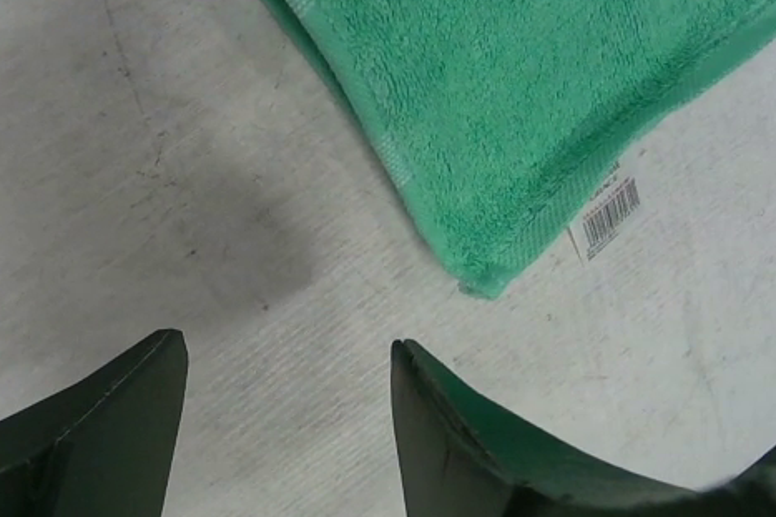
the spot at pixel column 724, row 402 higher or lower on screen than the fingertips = lower
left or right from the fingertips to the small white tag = right
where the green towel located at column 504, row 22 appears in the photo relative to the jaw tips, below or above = above
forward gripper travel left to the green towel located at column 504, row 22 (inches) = 3
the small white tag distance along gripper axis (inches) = 3
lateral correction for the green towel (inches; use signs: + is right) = +2
